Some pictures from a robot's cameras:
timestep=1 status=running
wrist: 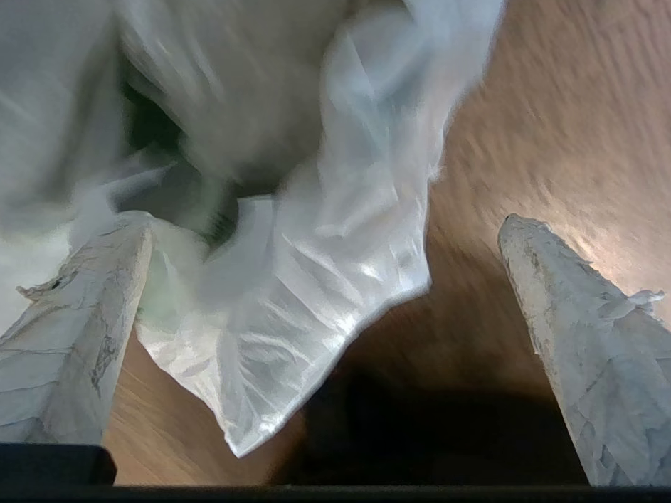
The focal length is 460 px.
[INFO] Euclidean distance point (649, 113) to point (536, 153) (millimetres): 91
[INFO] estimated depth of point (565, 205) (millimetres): 460
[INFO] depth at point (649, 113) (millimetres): 416
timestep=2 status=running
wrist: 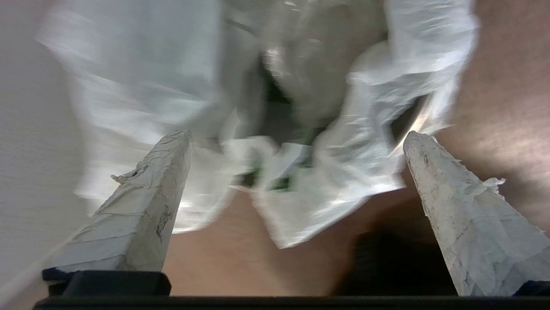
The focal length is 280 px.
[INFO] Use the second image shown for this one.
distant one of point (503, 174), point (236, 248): point (236, 248)
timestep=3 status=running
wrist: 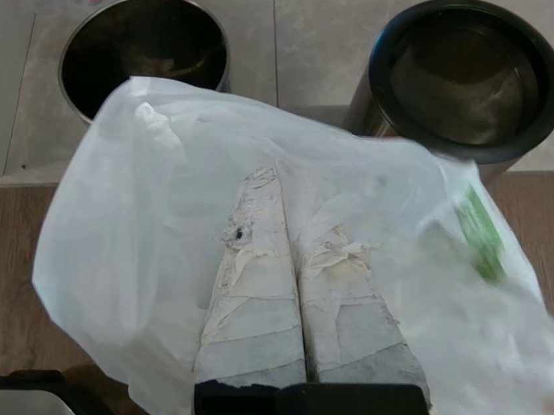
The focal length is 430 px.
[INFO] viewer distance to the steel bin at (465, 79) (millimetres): 538
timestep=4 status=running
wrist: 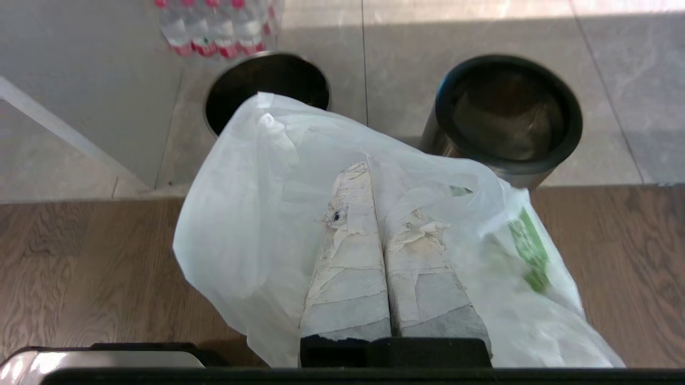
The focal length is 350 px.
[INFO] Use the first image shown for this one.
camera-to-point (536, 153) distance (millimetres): 441
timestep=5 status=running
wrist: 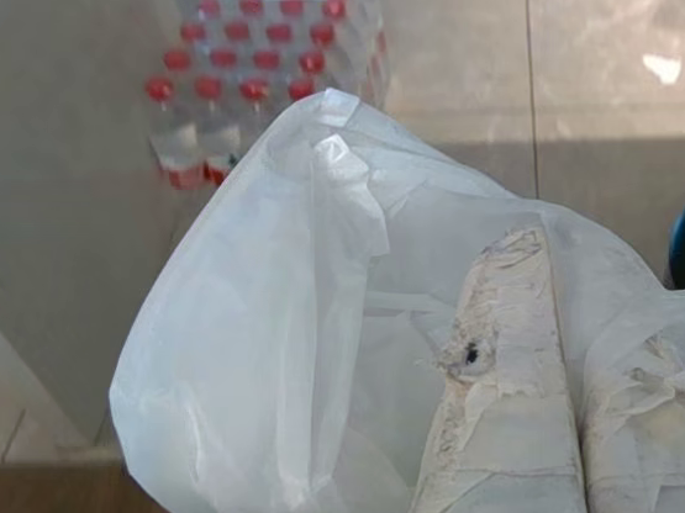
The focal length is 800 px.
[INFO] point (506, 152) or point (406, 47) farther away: point (406, 47)
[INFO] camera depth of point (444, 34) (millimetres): 1467
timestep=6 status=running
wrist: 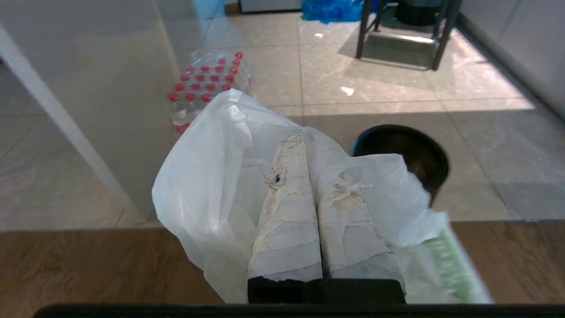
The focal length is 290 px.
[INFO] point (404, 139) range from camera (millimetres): 694
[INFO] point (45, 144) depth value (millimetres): 1237
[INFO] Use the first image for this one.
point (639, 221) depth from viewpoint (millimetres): 463
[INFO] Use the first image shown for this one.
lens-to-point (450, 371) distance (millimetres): 581
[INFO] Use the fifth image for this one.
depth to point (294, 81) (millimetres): 1058
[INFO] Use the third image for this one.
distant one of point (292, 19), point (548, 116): point (292, 19)
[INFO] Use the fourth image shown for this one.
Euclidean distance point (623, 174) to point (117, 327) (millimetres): 1189
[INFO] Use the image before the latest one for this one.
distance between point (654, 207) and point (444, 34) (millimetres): 574
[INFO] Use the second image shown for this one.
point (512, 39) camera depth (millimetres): 352
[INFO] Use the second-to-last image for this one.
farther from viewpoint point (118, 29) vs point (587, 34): point (587, 34)
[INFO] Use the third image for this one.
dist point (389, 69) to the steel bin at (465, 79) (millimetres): 118
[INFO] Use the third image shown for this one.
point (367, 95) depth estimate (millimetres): 501
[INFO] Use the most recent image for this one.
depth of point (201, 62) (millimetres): 1211
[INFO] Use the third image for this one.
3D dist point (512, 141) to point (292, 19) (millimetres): 594
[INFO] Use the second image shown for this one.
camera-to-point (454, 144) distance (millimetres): 438
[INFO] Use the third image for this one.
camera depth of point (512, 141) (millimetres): 454
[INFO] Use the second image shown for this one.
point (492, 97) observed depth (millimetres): 389
